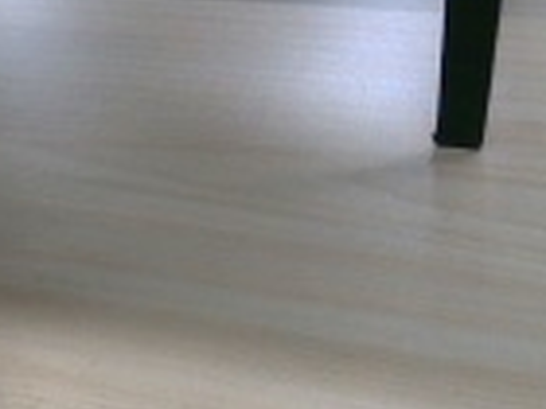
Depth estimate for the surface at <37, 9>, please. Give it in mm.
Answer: Approximately 428 mm
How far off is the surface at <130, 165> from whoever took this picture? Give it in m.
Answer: Approximately 0.307 m
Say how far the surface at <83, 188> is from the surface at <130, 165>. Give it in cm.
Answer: Approximately 2.1 cm
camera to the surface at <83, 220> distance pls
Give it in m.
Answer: Approximately 0.280 m
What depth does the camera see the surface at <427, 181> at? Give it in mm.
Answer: Approximately 297 mm
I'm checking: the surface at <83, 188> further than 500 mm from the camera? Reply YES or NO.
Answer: NO
